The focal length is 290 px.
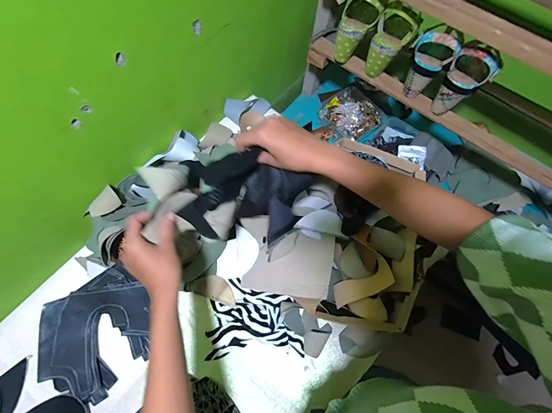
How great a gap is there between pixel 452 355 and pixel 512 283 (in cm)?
121.7

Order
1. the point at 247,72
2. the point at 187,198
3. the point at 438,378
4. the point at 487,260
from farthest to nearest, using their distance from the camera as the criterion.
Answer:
1. the point at 438,378
2. the point at 247,72
3. the point at 187,198
4. the point at 487,260

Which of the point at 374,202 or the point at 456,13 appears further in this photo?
the point at 456,13

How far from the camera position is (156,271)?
0.375 metres

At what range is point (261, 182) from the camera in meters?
0.444

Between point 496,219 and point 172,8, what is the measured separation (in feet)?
1.752

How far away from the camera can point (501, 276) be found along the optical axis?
0.290 meters

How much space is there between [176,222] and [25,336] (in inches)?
16.44

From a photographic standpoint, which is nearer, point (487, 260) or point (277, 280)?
point (487, 260)

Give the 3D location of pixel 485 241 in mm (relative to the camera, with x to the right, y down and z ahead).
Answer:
(227, 38, 317)

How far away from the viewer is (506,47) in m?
0.485

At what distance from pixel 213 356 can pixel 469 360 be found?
1.164 meters

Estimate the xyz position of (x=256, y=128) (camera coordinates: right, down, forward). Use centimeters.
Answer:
(-2.6, -10.3, 37.1)

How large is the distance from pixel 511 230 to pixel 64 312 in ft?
2.322

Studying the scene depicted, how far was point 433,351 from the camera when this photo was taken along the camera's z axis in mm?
1266

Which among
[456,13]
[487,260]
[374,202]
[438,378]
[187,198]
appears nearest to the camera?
[487,260]

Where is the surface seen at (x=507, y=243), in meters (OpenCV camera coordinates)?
(0.237, 0.038, 0.301)

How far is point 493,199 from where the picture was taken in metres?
0.847

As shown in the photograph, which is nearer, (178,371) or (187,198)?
(178,371)

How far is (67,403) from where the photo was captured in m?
0.510

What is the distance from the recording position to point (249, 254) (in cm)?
61.9

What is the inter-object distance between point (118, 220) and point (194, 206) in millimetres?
228

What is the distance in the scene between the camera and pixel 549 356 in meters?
0.236
